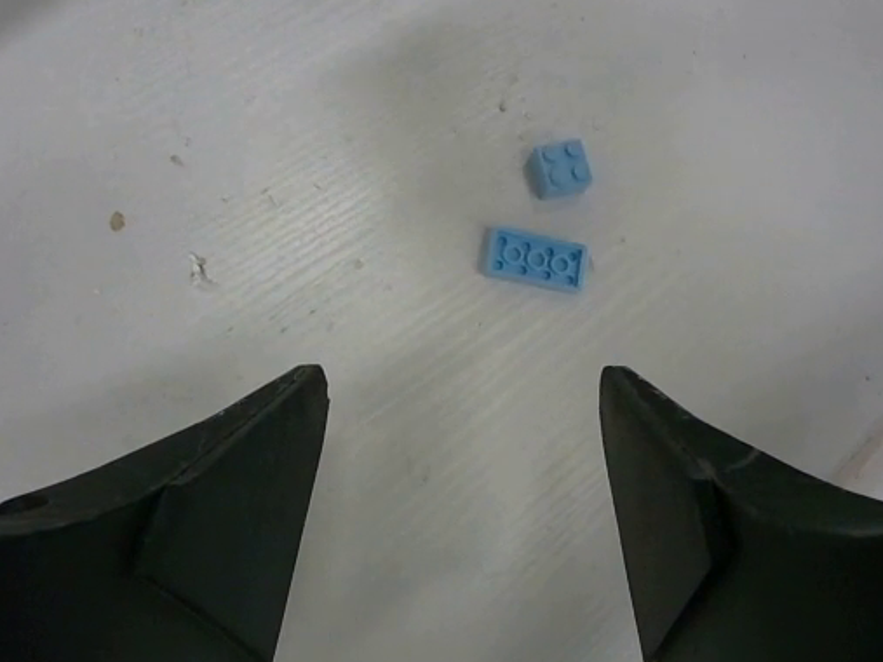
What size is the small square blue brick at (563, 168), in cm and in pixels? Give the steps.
True span ~ 2.0 cm
Edges: (528, 176), (588, 163)
Span in pixels = sqrt((588 - 528)**2 + (176 - 163)**2) = 61 px
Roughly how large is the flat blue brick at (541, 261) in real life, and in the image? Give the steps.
True span ~ 3.4 cm
Edges: (484, 250), (585, 270)
Span in pixels = sqrt((585 - 484)**2 + (270 - 250)**2) = 103 px
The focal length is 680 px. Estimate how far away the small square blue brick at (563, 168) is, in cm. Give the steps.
Distance = focal length * true span / span in pixels = 680 * 2.0 / 61 = 22.3 cm
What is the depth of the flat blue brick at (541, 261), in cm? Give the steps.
Distance = focal length * true span / span in pixels = 680 * 3.4 / 103 = 22.4 cm
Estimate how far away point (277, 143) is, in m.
0.21
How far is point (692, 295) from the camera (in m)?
0.23
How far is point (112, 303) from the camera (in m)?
0.19
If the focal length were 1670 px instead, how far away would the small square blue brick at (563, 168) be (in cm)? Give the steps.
Distance = focal length * true span / span in pixels = 1670 * 2.0 / 61 = 54.8 cm
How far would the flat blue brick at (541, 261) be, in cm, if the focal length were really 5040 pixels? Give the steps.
Distance = focal length * true span / span in pixels = 5040 * 3.4 / 103 = 166.4 cm
